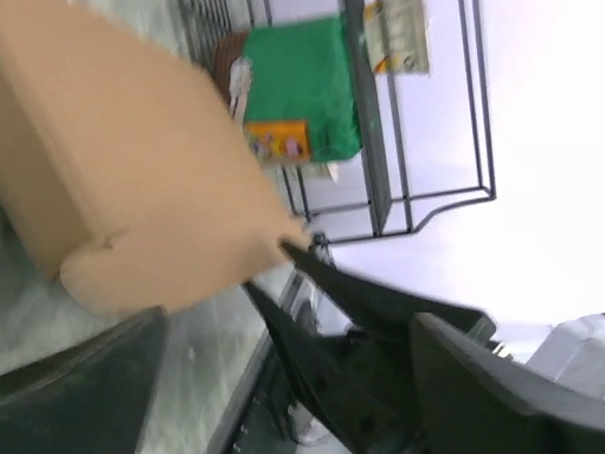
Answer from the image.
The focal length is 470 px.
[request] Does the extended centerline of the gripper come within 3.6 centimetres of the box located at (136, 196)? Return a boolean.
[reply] False
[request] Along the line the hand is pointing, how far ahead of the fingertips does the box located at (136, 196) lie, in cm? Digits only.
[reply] 6.0
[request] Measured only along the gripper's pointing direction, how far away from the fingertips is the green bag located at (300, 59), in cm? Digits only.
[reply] 28.7
